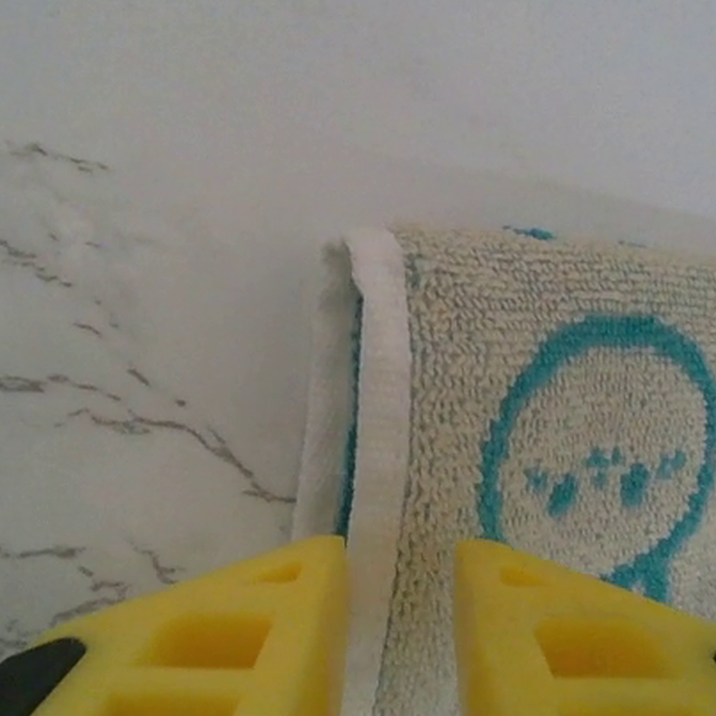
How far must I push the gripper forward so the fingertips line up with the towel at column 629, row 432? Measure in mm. 27 millimeters.
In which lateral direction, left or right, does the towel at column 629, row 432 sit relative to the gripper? Right.
